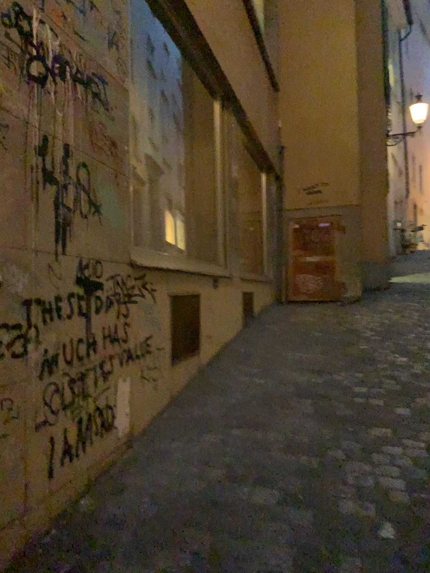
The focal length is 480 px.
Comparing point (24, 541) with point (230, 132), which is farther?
point (230, 132)

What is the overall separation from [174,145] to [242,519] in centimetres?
281

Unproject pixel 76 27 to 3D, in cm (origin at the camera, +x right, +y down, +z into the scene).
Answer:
(-52, -95, 179)

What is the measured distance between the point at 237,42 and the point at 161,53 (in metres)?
1.24

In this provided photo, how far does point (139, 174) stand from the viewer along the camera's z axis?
7.67ft

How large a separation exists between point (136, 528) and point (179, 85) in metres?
3.21

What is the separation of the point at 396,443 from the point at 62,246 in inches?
64.8

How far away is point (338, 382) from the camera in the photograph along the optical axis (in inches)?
119

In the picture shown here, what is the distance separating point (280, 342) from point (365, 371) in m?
1.03

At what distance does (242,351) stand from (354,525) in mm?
2408

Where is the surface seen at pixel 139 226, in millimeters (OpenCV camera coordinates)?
(-369, -266, 2342)

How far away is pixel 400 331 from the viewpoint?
442 cm

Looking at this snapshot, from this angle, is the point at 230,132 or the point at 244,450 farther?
the point at 230,132

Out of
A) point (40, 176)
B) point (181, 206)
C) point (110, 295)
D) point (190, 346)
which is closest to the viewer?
point (40, 176)

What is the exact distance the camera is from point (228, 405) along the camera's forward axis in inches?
107

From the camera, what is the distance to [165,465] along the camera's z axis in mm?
2014

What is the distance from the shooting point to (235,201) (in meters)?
4.40

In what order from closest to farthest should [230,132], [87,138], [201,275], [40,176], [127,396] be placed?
[40,176]
[87,138]
[127,396]
[201,275]
[230,132]

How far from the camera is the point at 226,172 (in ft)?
14.1

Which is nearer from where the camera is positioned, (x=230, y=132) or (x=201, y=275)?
(x=201, y=275)

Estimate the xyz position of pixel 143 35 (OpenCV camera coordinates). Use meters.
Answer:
(-0.44, -1.54, 3.00)

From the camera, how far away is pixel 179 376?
112 inches

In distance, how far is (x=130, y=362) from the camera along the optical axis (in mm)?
2182
